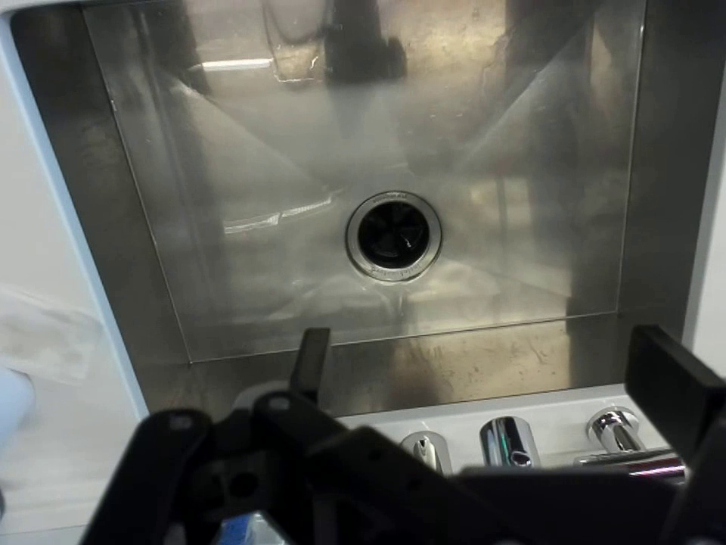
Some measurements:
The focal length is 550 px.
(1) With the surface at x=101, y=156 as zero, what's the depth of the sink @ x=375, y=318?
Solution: 16.6 cm
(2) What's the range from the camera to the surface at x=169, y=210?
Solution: 67.1 cm
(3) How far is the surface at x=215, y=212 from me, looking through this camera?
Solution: 67.6 cm
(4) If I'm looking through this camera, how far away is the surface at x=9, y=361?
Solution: 52.9 cm
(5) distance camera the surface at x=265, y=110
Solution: 62.8 cm
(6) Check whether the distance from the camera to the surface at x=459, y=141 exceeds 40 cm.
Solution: Yes
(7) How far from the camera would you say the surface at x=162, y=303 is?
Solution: 69.8 cm
